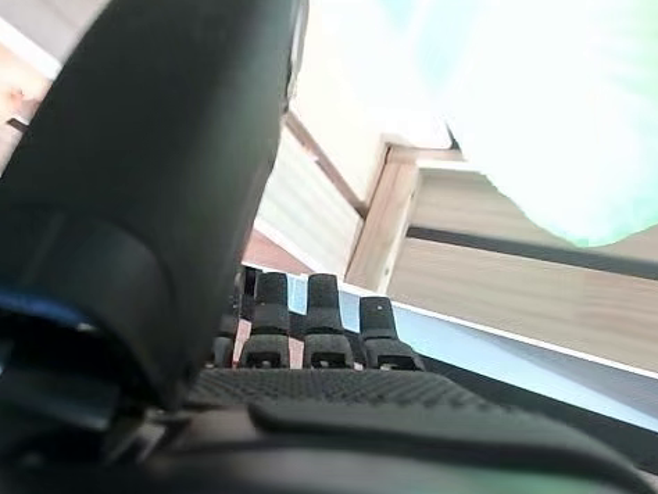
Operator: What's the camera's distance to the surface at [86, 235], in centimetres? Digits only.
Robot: 5.0
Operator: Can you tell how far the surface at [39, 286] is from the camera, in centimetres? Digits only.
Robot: 4.6
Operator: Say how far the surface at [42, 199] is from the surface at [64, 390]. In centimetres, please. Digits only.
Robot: 2.4
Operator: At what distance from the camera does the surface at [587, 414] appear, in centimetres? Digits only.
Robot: 31.3
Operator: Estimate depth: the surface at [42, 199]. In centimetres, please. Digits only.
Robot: 5.0
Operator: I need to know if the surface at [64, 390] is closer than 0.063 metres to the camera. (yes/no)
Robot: yes
